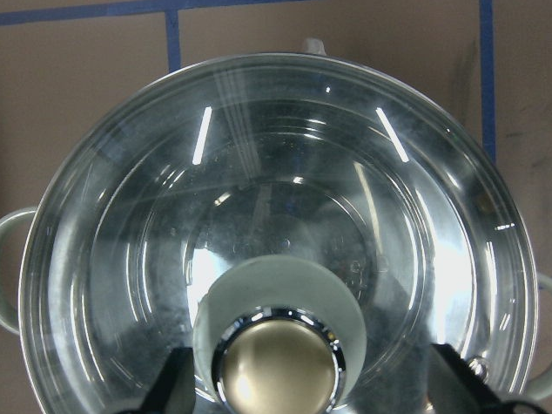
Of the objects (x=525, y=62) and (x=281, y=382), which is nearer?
(x=281, y=382)

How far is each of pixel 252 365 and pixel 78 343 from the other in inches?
4.66

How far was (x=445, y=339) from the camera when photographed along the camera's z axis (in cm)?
21.3

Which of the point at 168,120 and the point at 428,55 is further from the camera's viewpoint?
the point at 428,55

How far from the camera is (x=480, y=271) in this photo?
19.5cm

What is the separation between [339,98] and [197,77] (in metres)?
0.068

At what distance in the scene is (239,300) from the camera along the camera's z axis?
0.143m

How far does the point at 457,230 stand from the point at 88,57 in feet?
0.965

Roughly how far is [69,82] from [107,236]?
0.173 meters

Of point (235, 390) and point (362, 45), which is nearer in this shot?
point (235, 390)

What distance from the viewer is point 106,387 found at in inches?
8.22

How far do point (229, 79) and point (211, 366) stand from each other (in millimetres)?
127

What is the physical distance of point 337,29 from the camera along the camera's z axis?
30.8 centimetres

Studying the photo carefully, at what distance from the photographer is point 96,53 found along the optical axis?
315mm

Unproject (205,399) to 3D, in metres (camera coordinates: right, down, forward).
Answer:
(-0.037, 0.102, 0.214)

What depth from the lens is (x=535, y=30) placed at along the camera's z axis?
30.3cm

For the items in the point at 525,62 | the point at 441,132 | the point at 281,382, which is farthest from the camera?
the point at 525,62

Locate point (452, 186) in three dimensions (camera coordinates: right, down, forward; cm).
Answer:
(8.4, -1.0, 19.0)

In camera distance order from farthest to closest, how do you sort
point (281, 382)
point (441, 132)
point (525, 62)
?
point (525, 62) > point (441, 132) > point (281, 382)

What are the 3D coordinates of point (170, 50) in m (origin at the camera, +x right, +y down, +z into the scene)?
(-0.082, -0.121, 0.314)

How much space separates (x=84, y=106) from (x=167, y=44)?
0.082 meters

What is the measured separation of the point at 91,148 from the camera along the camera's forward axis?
19.0cm

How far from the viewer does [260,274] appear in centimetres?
15.0
